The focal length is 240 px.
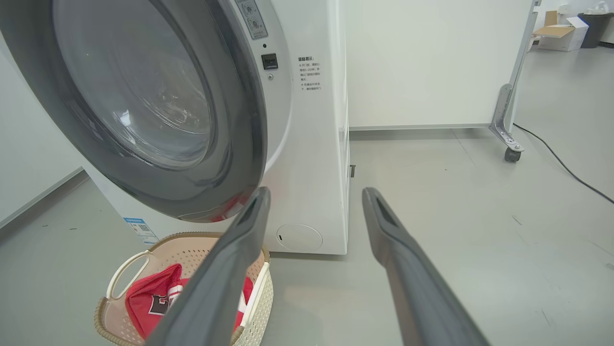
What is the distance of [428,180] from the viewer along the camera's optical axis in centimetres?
80.0

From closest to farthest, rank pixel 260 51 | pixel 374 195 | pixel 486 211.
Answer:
pixel 374 195
pixel 260 51
pixel 486 211

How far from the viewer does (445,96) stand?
2.890ft

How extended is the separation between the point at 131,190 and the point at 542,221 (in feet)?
3.259

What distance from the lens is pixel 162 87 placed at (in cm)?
43.0

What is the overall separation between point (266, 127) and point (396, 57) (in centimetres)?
75.5

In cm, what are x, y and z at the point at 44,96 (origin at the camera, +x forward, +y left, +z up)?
(38.0, 44.2, 12.9)

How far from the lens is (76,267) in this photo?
2.244ft

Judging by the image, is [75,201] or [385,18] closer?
[385,18]

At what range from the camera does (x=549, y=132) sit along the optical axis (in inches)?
37.08

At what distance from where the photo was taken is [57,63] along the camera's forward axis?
0.376 m

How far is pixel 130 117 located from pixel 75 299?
20.97 inches

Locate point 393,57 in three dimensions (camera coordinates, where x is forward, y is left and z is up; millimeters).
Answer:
(830, -313, 407)

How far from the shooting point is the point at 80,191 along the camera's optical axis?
3.393ft

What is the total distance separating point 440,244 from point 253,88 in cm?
59.6

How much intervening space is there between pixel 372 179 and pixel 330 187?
0.442m

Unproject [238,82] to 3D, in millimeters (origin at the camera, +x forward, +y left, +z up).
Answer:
(243, 69, 92)

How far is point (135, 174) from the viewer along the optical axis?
0.453 m

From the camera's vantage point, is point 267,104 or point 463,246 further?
point 463,246

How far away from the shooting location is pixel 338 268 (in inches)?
22.32

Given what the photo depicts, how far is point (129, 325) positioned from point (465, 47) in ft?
3.804

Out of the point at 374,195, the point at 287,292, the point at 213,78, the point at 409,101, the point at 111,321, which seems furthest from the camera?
the point at 409,101

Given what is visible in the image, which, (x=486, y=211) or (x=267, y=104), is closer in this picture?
(x=267, y=104)
